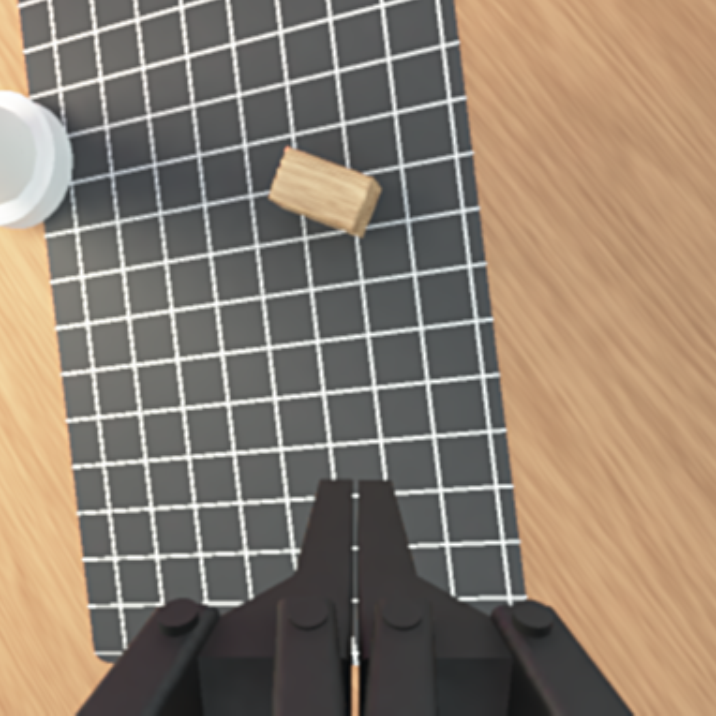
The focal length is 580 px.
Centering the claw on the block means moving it 2 centimetres left and 5 centimetres up.
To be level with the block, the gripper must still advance 26 centimetres.
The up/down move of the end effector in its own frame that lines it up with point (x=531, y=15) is 14 centimetres up.
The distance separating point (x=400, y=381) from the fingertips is 25 centimetres.
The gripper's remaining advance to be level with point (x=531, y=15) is 29 centimetres.
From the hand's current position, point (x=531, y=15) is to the right.
